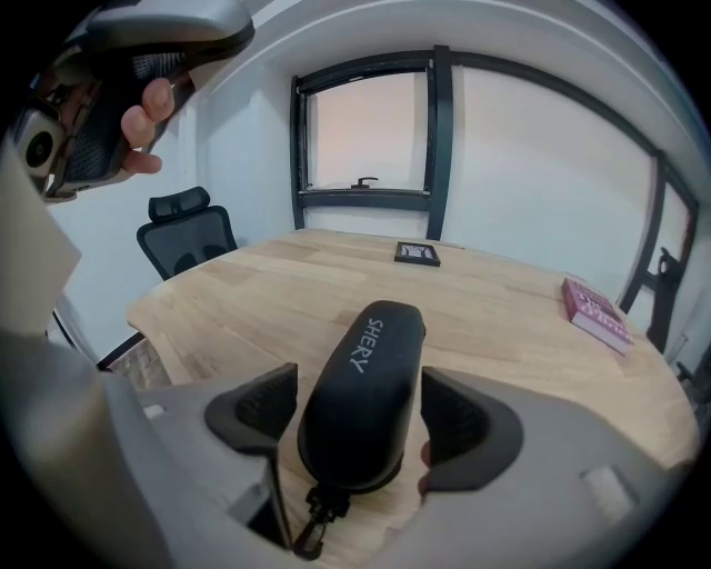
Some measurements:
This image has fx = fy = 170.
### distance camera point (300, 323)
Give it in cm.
about 21.3 centimeters

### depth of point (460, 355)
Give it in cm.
about 16.5 centimeters

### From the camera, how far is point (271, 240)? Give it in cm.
about 62.2 centimeters

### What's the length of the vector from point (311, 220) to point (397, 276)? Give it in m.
about 1.045 meters

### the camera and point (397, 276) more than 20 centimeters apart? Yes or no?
yes

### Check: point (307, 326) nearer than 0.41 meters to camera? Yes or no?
yes

